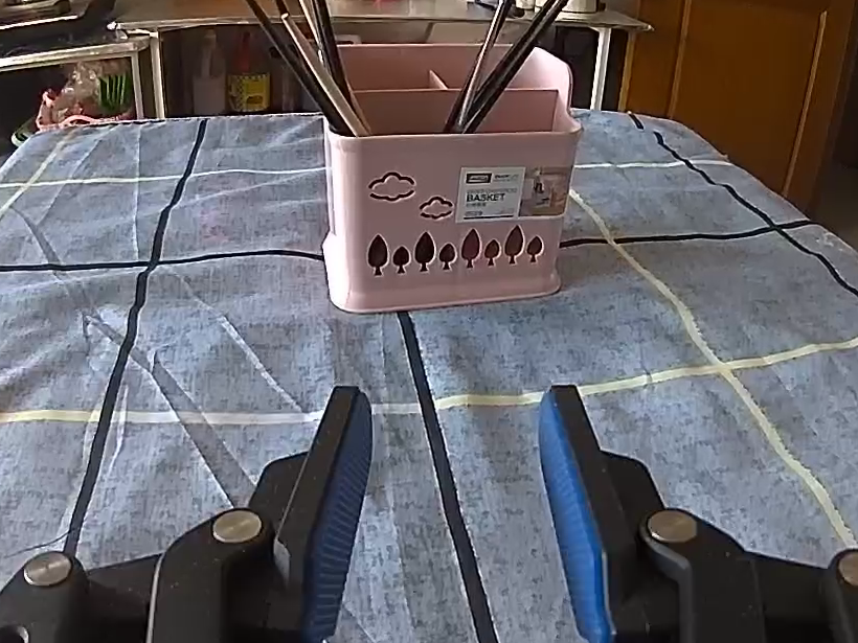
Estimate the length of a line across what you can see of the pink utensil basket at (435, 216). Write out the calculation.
True size ≈ 14.2 cm
Edges: (326, 177), (569, 179)
Size in the image = √((569 - 326)² + (179 - 177)²) = 243 px
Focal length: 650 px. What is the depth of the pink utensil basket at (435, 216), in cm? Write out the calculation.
Depth = focal length × true size / size in the image = 650 × 14.2 / 243 = 38.0 cm
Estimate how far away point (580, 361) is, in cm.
35.2
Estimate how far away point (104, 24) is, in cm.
126.0
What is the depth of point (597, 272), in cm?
43.7
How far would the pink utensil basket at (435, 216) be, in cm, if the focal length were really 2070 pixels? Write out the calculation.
Depth = focal length × true size / size in the image = 2070 × 14.2 / 243 = 121.0 cm
